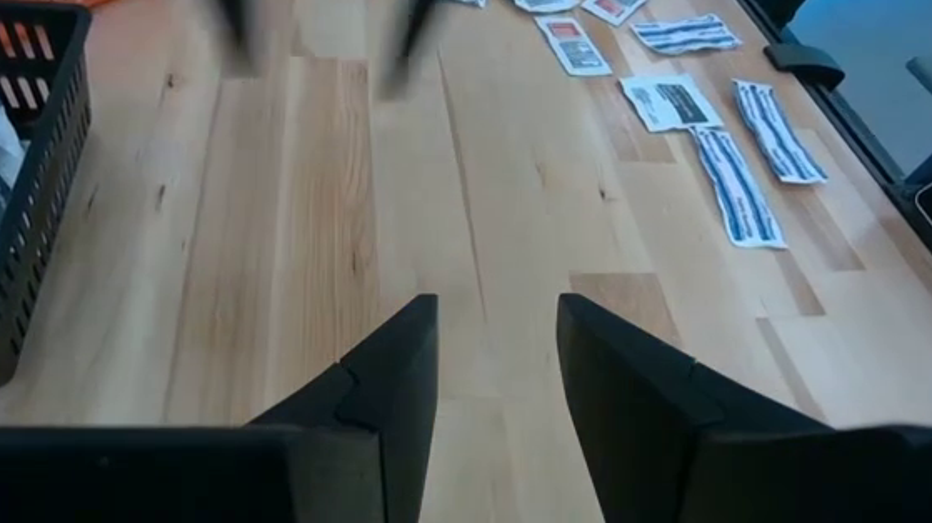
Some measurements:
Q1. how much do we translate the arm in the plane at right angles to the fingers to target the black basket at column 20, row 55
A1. left 19.4 cm / up 4.7 cm

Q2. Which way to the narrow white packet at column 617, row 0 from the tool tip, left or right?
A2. right

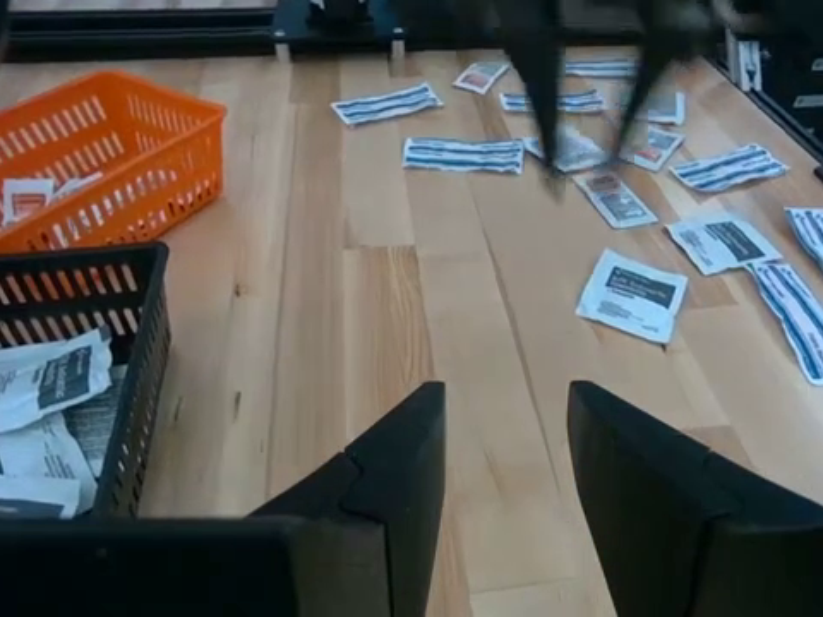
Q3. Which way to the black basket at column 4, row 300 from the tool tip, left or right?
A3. left

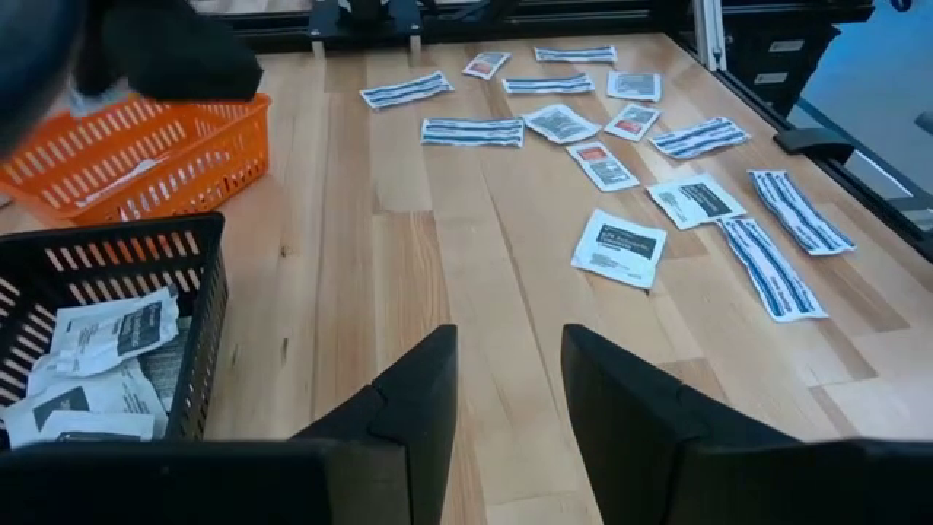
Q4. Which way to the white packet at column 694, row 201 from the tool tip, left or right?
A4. right

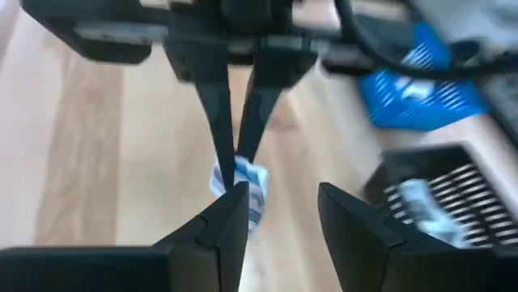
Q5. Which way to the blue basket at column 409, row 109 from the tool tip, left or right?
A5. right

